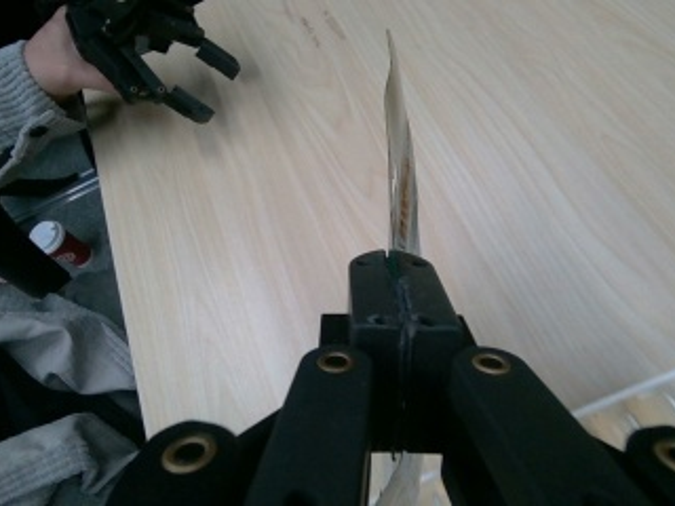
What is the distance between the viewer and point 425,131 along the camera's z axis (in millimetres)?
397

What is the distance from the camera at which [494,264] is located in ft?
1.107

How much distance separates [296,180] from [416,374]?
0.348 meters

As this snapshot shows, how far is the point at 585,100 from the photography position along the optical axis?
1.213 ft

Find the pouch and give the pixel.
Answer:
(397,159)

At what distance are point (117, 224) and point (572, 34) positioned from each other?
0.453 m

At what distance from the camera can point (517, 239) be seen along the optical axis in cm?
34.0

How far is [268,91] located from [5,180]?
0.888 feet

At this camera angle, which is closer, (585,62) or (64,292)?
(585,62)

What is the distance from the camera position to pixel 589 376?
0.964 feet

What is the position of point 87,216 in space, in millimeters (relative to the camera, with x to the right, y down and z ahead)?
(-703, -104, 1290)

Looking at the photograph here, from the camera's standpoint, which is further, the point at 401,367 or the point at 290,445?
the point at 401,367

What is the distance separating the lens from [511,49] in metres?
0.408

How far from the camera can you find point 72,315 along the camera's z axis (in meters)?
0.454

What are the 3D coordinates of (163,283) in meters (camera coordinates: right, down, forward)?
(-0.153, 0.027, 0.404)

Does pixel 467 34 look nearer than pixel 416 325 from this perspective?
No

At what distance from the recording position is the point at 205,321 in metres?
0.380

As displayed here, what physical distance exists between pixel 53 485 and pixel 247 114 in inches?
14.68
